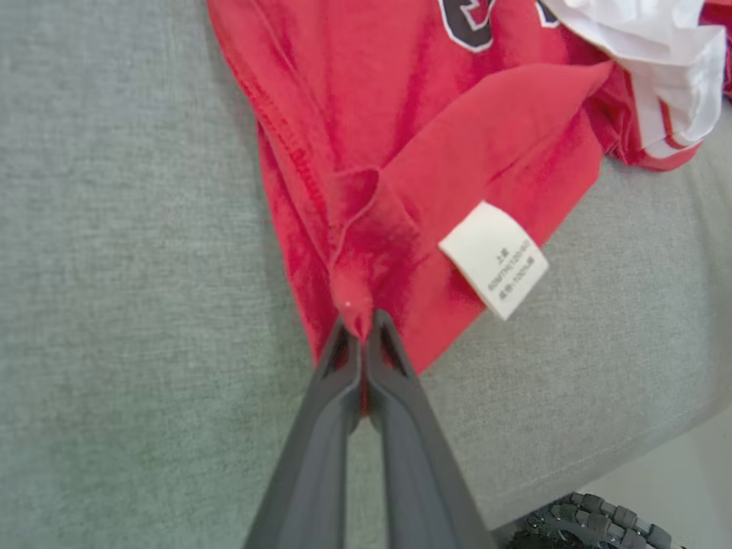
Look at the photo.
What's the z-distance of pixel 88,263 from the camera?

About 9.4 centimetres

What's the z-distance of the black wheel at pixel 591,521 from the camera?

About 36.4 centimetres

What's the z-distance of pixel 209,25 from the camera?

About 12.6 centimetres

What's the z-distance of pixel 444,261 from the camera?

About 13.4 centimetres

